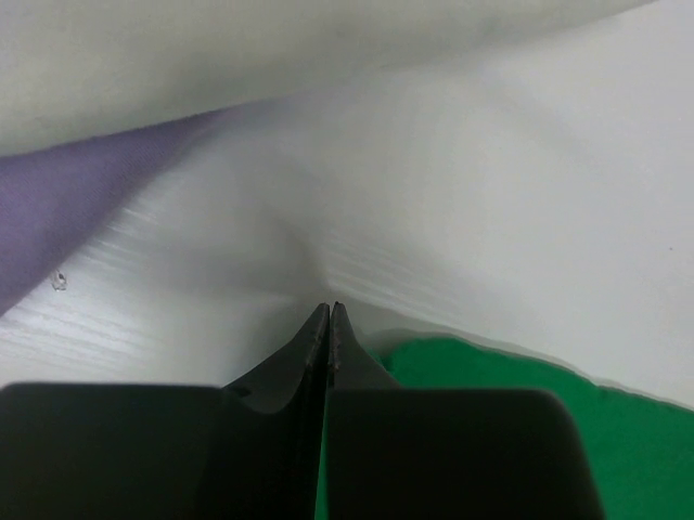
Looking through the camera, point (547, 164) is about 6.8 inches away.
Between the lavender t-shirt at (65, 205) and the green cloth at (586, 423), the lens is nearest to the lavender t-shirt.
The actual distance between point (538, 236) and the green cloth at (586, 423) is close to 4.6 inches.
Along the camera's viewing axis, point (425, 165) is 6.2 inches out.
